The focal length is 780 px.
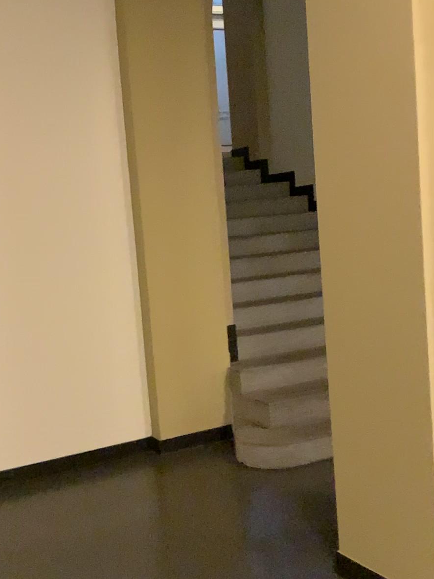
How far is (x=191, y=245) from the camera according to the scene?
496cm

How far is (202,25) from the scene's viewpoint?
4858mm

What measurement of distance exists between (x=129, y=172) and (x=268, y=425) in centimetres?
175

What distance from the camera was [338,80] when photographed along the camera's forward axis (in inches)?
110

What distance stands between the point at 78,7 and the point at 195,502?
2.92m

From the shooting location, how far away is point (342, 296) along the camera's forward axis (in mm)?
2950

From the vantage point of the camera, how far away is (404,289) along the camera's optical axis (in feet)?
8.68

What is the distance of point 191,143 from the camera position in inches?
193

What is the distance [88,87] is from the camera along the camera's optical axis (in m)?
4.68

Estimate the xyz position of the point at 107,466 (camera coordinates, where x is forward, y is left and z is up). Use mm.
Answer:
(4671, 659, -1060)

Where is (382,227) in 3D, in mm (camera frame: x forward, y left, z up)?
(2726, -570, 214)

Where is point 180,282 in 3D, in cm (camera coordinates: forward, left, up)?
(492, 23, 4)

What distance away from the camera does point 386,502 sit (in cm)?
285

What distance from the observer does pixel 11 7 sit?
442 centimetres
